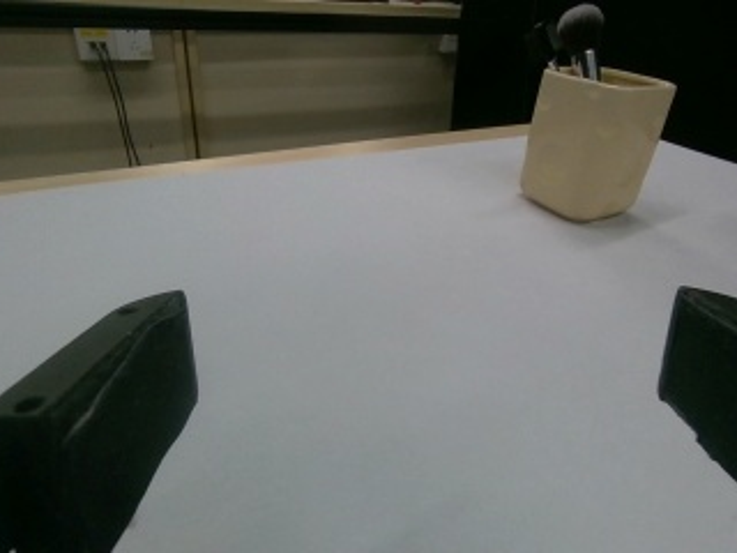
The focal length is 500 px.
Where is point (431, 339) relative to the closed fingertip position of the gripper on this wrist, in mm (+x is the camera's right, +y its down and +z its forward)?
(22, 26, 153)

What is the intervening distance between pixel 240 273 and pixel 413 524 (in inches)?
7.33

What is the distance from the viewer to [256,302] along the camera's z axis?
0.284 meters

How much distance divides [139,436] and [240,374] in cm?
16.3

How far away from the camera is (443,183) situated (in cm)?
46.2

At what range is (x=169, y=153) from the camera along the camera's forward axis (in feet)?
4.761

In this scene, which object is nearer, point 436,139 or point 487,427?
point 487,427

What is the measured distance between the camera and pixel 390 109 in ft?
5.820

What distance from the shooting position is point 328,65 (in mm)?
1576

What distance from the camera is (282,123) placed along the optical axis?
1.594 metres

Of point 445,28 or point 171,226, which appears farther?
point 445,28

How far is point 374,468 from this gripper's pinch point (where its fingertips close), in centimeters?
10.7

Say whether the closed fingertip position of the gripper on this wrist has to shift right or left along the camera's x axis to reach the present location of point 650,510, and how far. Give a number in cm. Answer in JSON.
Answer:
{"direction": "right", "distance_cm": 9.5}

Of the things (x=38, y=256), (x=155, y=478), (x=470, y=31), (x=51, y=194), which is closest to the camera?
(x=155, y=478)

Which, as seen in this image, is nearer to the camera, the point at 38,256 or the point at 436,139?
the point at 38,256

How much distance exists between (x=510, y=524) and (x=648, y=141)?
327 mm

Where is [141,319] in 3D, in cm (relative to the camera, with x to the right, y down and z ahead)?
(-3.6, 0.7, 8.1)

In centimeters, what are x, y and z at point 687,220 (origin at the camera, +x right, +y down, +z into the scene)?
(27.8, -4.9, 42.7)

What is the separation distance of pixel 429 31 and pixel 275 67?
18.71 inches

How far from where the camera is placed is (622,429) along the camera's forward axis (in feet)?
0.721

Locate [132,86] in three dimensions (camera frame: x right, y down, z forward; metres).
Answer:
(-0.616, -0.496, 1.311)

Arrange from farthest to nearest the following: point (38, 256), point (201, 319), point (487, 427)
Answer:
point (38, 256) → point (201, 319) → point (487, 427)

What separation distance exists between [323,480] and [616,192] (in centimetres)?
33.4

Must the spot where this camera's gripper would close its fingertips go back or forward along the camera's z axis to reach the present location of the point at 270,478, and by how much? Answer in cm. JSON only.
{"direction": "forward", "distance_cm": 7.6}

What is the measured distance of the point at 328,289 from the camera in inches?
11.84

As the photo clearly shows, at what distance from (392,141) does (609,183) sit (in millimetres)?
312

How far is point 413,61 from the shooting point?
1732mm
